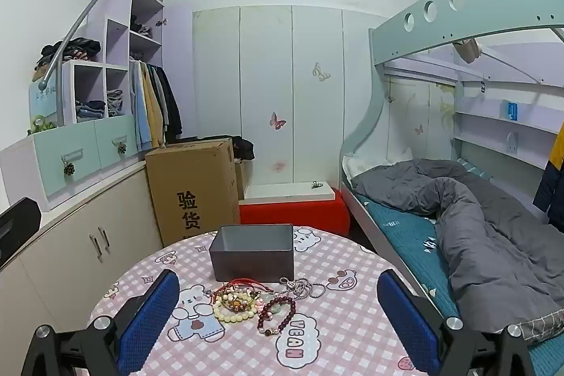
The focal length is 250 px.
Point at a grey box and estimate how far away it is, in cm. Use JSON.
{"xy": [259, 253], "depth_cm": 39.6}
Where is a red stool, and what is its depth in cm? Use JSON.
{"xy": [328, 215], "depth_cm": 169.7}
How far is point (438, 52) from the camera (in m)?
1.522
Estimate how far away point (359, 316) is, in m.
0.330
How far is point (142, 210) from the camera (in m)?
1.175
